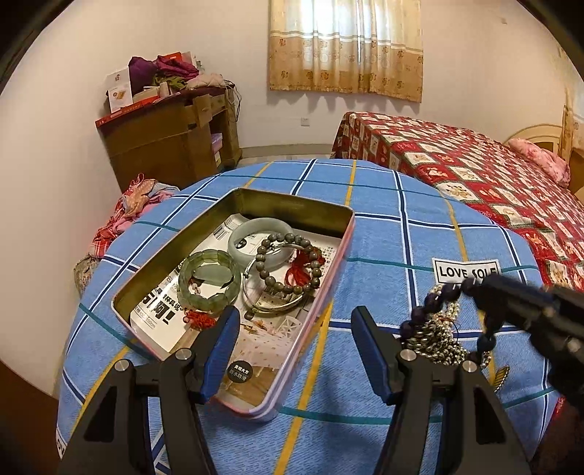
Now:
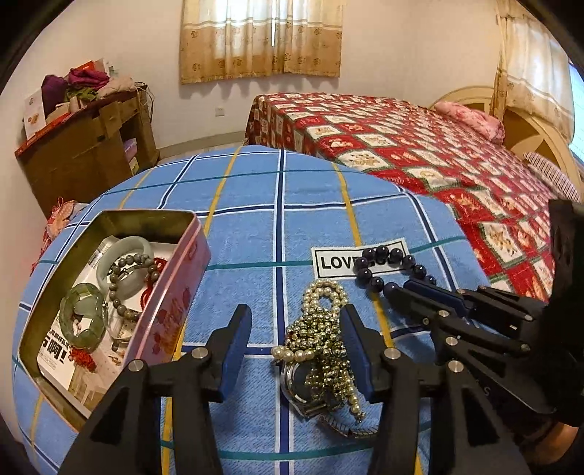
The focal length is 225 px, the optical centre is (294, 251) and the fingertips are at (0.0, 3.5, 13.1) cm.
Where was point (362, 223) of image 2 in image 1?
[467, 243]
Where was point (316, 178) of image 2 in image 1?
[429, 201]
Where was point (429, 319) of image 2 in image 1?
[531, 320]
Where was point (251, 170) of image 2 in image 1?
[373, 183]
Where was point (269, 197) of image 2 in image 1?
[394, 210]
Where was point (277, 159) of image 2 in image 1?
[393, 178]
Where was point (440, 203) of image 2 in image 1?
[521, 238]
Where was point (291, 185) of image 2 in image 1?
[410, 204]
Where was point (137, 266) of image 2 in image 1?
[286, 244]
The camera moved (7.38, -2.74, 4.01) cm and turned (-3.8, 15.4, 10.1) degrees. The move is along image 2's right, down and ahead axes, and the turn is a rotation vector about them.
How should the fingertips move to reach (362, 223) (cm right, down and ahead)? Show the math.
Match in image 1: (467, 243)
Lens distortion: too large to triangulate
Estimated depth ≈ 23.1 cm
Right of the camera ≈ 7.2 cm
Down from the camera ≈ -3.1 cm
Offset = (right, down, depth) - fingertips = (7.2, -3.1, 23.1) - (0.0, 3.5, 13.1) = (7.2, -6.6, 10.0) cm
Between the fingers? no
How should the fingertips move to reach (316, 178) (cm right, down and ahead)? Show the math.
Match in image 1: (429, 201)
Lens distortion: too large to triangulate
Estimated depth ≈ 28.7 cm
Right of the camera ≈ 2.9 cm
Down from the camera ≈ -9.8 cm
Offset = (right, down, depth) - fingertips = (2.9, -9.8, 28.7) - (0.0, 3.5, 13.1) = (2.9, -13.3, 15.6) cm
Between the fingers? no
